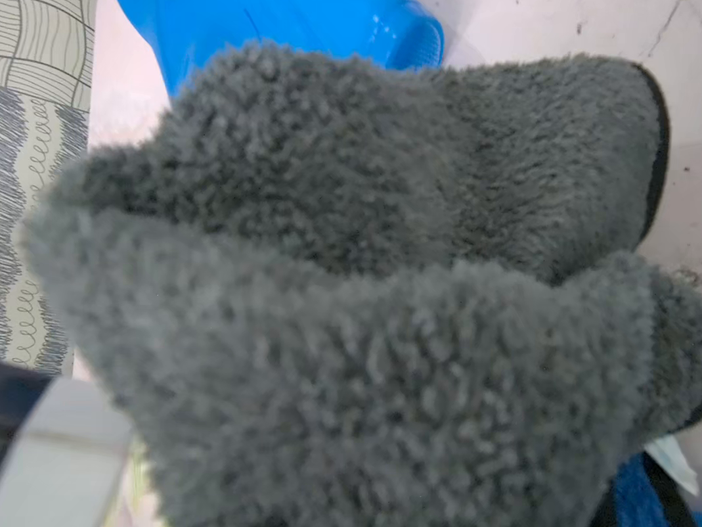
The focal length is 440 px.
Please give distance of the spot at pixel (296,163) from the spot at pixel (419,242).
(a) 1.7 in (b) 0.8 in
b
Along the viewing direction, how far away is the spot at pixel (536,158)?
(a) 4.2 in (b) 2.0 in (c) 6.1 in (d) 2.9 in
d
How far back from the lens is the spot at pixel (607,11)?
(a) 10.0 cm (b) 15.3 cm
b
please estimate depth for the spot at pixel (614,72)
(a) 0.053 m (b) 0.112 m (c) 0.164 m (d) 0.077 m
d
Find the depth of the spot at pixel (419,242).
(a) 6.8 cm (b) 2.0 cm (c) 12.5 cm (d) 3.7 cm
a
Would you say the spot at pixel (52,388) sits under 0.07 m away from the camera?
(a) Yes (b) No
b
